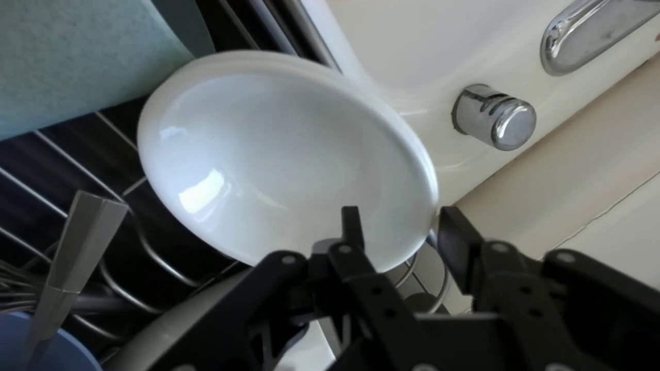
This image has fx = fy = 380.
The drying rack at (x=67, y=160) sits 8.8 in from the camera.
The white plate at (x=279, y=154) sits 7.0 in from the camera.
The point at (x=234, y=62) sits 4.9 in from the camera.
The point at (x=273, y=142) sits 6.8 in from the camera.
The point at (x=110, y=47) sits 4.9 in from the camera.
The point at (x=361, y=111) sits 5.2 in from the camera.
